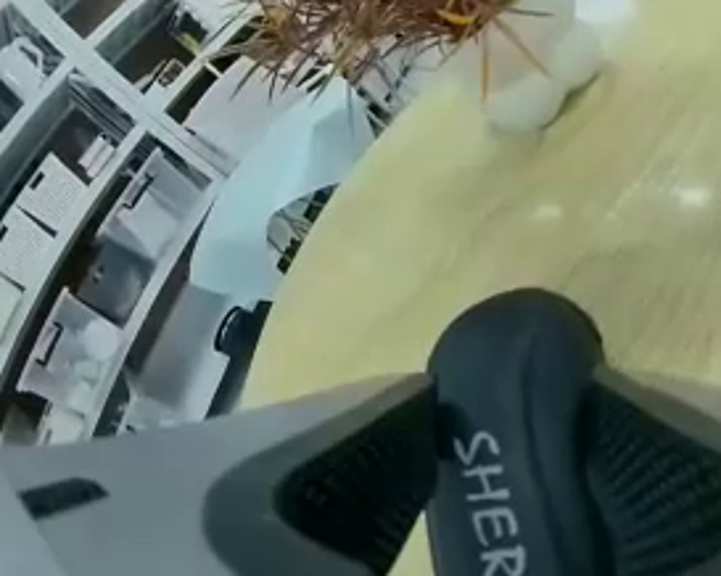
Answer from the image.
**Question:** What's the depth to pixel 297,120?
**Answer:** 106.2 centimeters

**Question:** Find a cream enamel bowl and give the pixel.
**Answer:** not in frame

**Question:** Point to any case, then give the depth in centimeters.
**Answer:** 513,434, 11.0 centimeters

